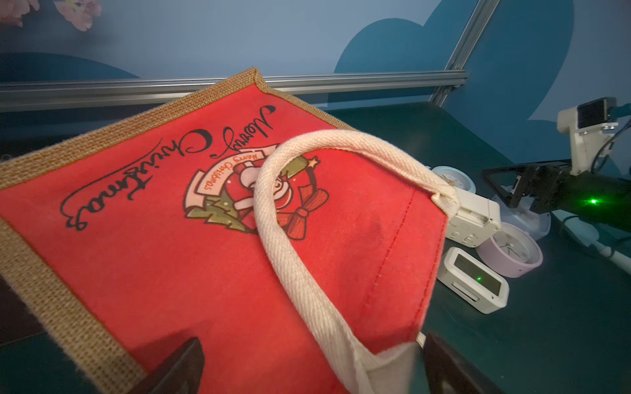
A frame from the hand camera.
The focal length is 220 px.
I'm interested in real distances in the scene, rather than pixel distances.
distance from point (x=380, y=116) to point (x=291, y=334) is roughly sixty centimetres
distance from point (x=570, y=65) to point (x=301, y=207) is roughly sixty-nine centimetres
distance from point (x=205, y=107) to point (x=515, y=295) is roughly forty-seven centimetres
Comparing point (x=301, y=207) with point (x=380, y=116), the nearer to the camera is point (x=301, y=207).
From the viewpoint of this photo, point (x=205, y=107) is twenty centimetres away.
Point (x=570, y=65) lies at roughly forty-six centimetres from the camera.
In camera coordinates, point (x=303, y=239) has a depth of fourteen centimetres.
